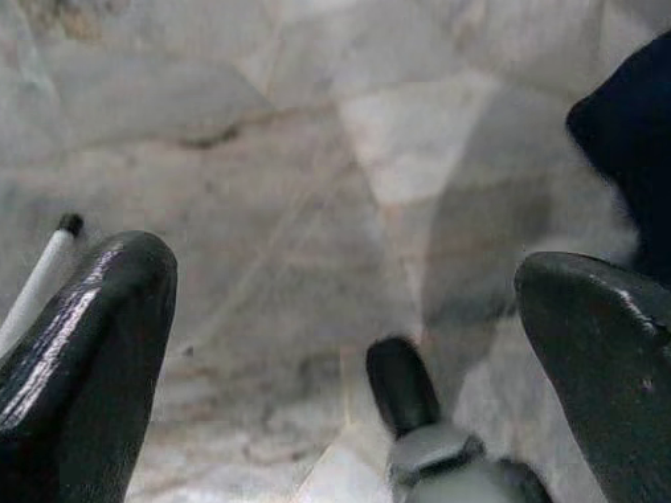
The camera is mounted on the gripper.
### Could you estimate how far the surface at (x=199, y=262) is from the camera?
Looks like 68.3 cm.

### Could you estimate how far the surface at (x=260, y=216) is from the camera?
Looks like 68.6 cm.

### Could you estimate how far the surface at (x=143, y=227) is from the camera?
Looks like 69.2 cm.

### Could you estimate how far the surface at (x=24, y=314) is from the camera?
Looks like 60.7 cm.

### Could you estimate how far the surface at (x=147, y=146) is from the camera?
Looks like 70.3 cm.

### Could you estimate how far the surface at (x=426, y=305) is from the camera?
Looks like 66.1 cm.

